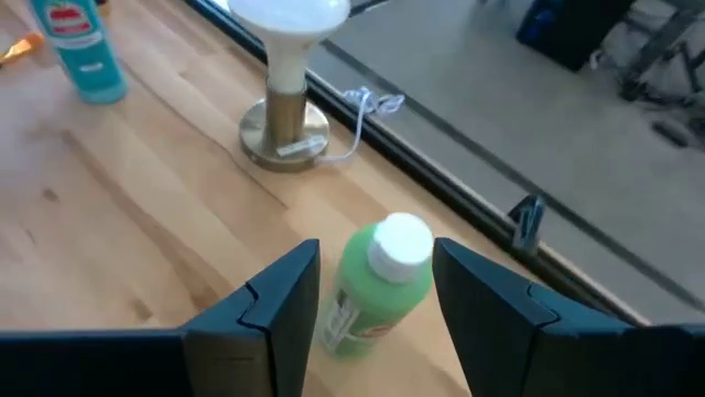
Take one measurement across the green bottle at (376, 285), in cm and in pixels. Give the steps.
True span ≈ 4.6 cm
Opposite edges: (336, 274), (423, 298)
Span in pixels = sqrt((423 - 336)^2 + (298 - 274)^2) = 90 px
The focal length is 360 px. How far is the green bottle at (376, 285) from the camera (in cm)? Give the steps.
Distance = focal length * true span / span in pixels = 360 * 4.6 / 90 = 18.4 cm
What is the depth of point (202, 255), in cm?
31.1
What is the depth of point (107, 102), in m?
0.385
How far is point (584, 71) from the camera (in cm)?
224.8
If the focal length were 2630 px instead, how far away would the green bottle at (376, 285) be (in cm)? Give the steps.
Distance = focal length * true span / span in pixels = 2630 * 4.6 / 90 = 134.4 cm
